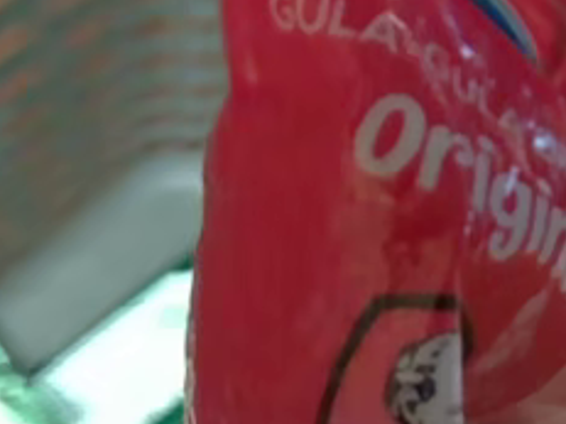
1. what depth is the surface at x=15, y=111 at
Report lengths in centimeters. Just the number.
31.1
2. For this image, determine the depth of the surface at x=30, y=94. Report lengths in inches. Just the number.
12.3
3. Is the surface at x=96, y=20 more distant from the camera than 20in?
no
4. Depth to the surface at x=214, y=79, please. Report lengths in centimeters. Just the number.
39.0
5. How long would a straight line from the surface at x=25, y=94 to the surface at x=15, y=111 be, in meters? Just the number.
0.008
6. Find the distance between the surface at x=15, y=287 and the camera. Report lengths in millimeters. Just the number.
406
